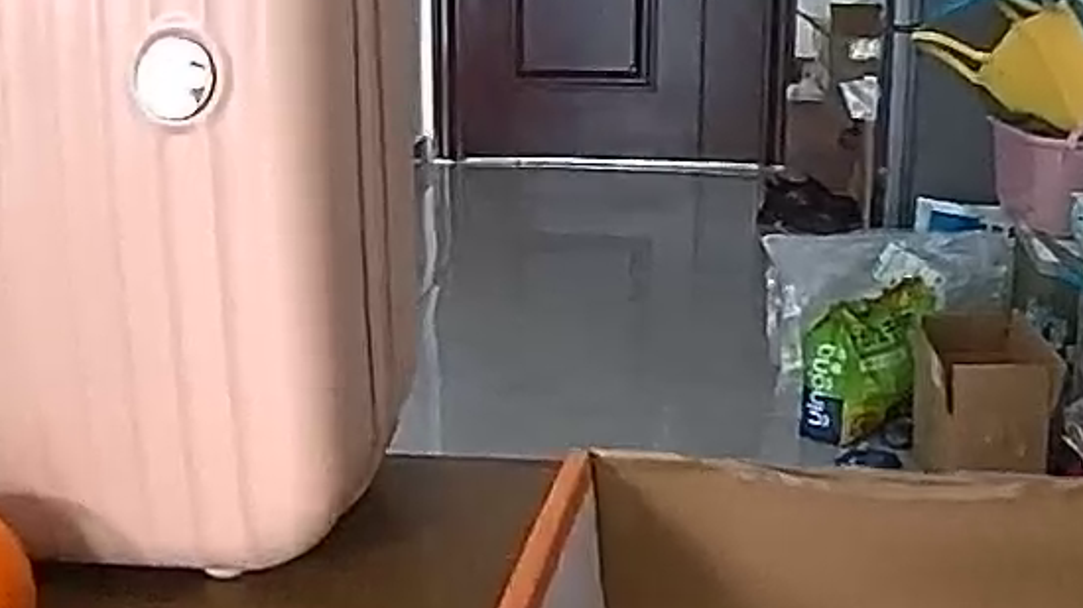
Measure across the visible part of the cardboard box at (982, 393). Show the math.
Physical span ≈ 23.3 cm
Edges: (914, 393), (1058, 393)
Apparent span = 1058 - 914 = 144 px
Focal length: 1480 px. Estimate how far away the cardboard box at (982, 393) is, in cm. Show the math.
Distance = focal length · physical span / apparent span = 1480 · 23.3 / 144 = 239.5 cm
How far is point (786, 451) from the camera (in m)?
2.704
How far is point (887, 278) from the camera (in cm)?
278.4
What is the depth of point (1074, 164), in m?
2.451
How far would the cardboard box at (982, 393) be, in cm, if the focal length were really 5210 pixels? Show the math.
Distance = focal length · physical span / apparent span = 5210 · 23.3 / 144 = 843.0 cm
